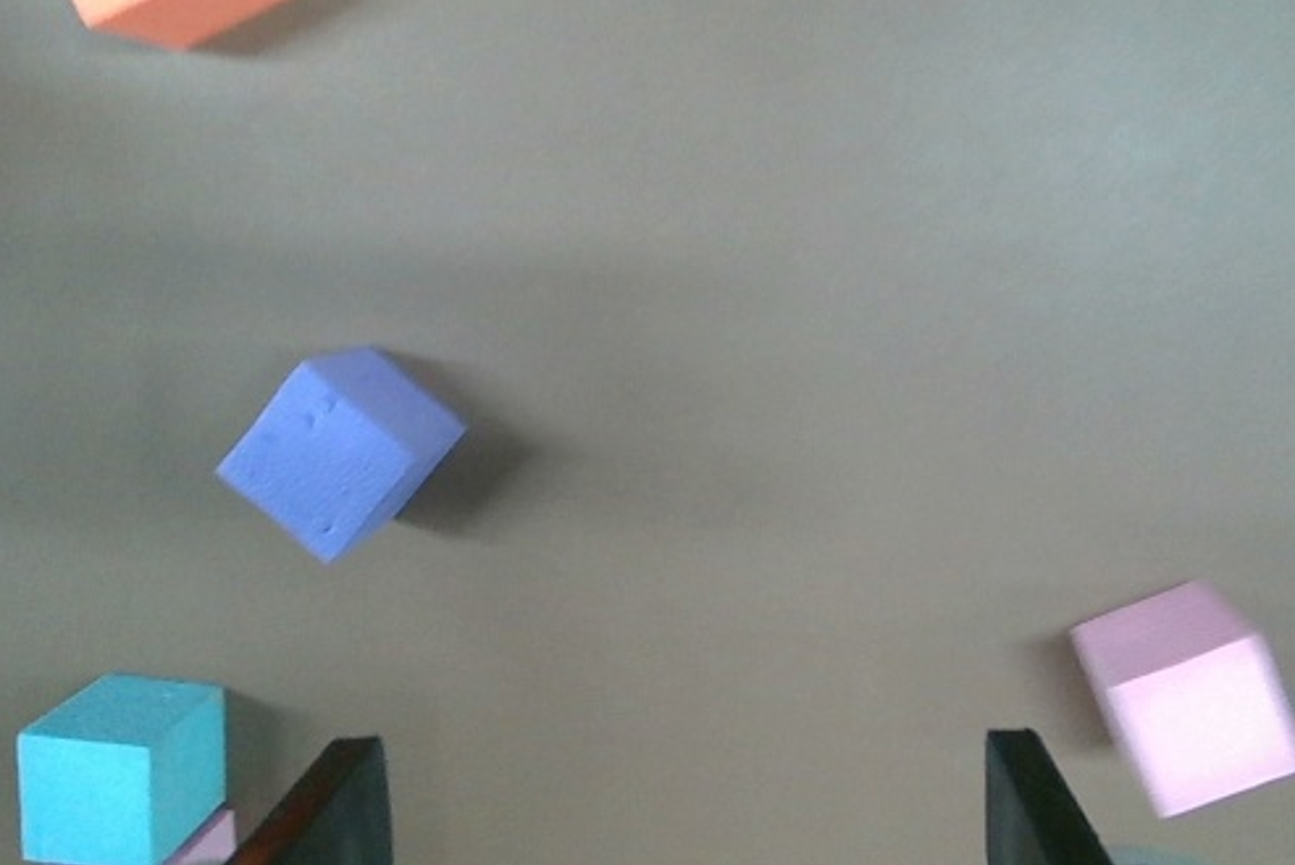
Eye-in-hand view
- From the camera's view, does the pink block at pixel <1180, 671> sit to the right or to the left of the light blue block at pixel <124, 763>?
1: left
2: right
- 2
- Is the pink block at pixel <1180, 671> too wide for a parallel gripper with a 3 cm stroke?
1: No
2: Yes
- 2
